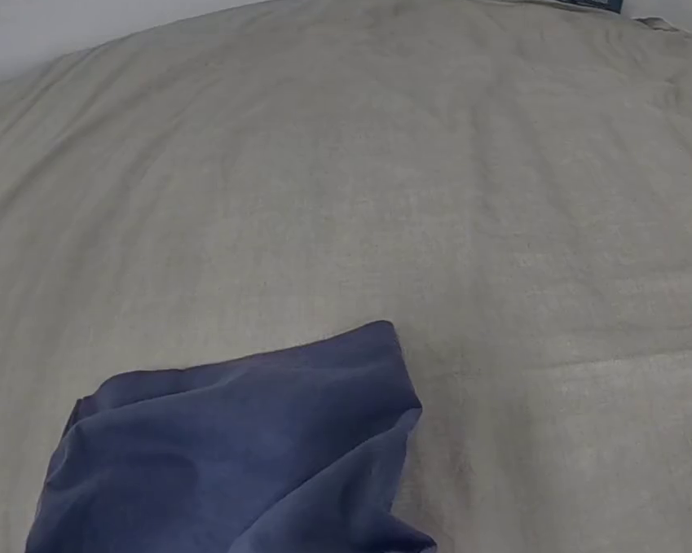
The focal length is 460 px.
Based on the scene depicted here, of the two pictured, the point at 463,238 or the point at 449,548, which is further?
the point at 463,238

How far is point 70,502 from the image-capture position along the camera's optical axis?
0.518 feet

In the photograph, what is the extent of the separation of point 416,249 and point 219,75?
13.06 inches

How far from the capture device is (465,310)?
222 millimetres

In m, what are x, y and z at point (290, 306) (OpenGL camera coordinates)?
(-0.028, -0.014, -0.234)

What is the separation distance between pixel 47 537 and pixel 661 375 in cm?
29.2

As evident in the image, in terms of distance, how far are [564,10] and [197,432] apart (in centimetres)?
79.0

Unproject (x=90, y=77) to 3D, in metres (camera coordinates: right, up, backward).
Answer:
(-0.354, 0.291, -0.561)

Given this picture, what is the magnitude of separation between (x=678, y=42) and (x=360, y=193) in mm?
650

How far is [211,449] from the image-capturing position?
0.556ft

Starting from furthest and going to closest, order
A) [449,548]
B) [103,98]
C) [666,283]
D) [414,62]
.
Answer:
[103,98], [414,62], [666,283], [449,548]

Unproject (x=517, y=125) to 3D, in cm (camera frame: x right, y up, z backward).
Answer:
(12.7, 12.4, -34.1)

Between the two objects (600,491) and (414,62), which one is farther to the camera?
(414,62)

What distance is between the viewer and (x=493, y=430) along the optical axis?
17.9 centimetres

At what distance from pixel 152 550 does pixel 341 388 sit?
0.101 m

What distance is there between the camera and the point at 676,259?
0.774 ft

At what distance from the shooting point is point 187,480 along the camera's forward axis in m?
0.165

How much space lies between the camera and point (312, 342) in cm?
21.8

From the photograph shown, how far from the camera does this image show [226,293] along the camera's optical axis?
24.5 cm

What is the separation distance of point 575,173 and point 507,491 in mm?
230

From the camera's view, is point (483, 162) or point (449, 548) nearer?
point (449, 548)

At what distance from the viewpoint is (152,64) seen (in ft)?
1.745

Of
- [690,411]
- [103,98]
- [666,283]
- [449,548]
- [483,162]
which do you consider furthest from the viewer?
[103,98]
